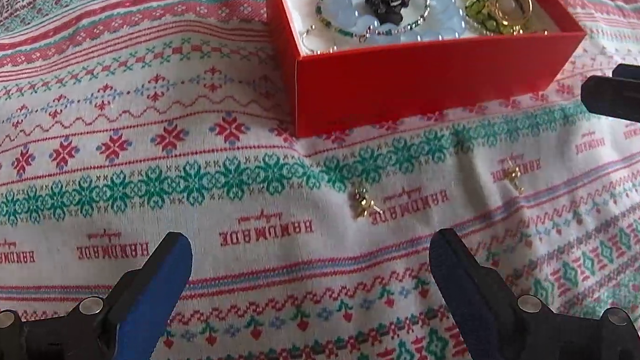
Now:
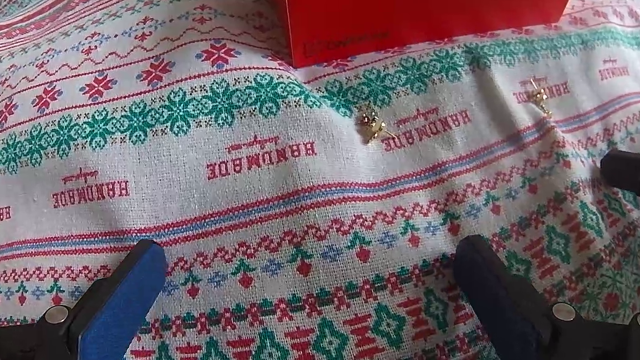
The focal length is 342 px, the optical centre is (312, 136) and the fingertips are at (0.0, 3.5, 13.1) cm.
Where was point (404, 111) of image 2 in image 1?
[391, 189]
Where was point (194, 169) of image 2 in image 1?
[208, 236]
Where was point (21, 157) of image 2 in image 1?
[44, 210]
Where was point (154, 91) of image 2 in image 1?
[169, 158]
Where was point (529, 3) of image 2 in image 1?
[520, 80]
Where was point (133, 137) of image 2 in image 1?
[151, 202]
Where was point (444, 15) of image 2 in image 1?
[438, 94]
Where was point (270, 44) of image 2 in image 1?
[275, 113]
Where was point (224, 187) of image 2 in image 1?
[235, 254]
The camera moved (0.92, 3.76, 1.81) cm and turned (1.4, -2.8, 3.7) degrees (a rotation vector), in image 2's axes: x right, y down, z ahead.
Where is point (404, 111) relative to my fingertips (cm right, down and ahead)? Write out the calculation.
Same point in image 1: (391, 189)
Lens distortion: small
With the camera's turn undone = (391, 189) rotated by (-1.4, 2.8, -3.7) degrees = (413, 192)
Disparity in y = 192 − 111 = 81 px
Pixels from centre = 192 − 136 = 56 px
Depth = (focal length × move down − pixels from centre × move ahead) ÷ disparity = (342 × 3.76 − 56 × 1.81) ÷ 81 = (1285.92 − 101.36) ÷ 81 = 1184.56 ÷ 81 = 14.6 cm
Right of the camera = (x − centre x) × depth ÷ focal length = (404 − 312) × 14.6 ÷ 342 = 3.9 cm
Down from the camera = (y − centre y) × depth ÷ focal length = (111 − 136) × 14.6 ÷ 342 = -1.1 cm
From the fingertips = (right, down, depth) − fingertips = (3.9, -1.1, 14.6) − (0.0, 3.5, 13.1) = (3.9, -4.6, 1.5) cm
Would the fingertips close on that exact spot? no
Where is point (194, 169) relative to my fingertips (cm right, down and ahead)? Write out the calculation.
Same point in image 1: (208, 236)
Lens distortion: too large to triangulate
Depth by eye ≈ 11.9 cm
Right of the camera ≈ -4.3 cm
Down from the camera ≈ 1.2 cm
From the fingertips = (right, down, depth) − fingertips = (-4.3, 1.2, 11.9) − (0.0, 3.5, 13.1) = (-4.3, -2.3, -1.2) cm
Would the fingertips close on that exact spot? no
